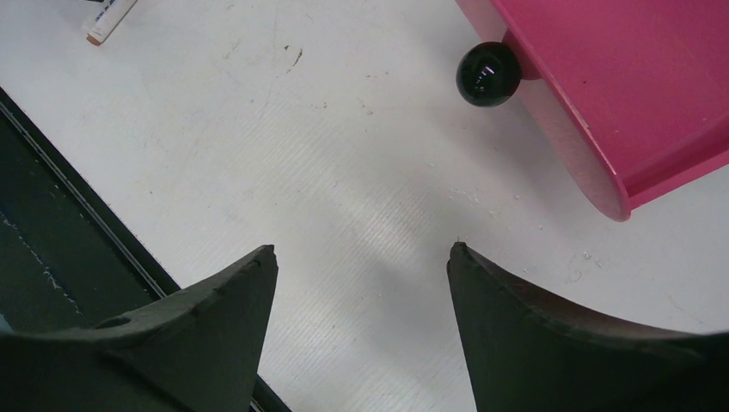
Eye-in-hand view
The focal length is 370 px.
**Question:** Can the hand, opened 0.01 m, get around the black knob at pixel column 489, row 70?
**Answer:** Nope.

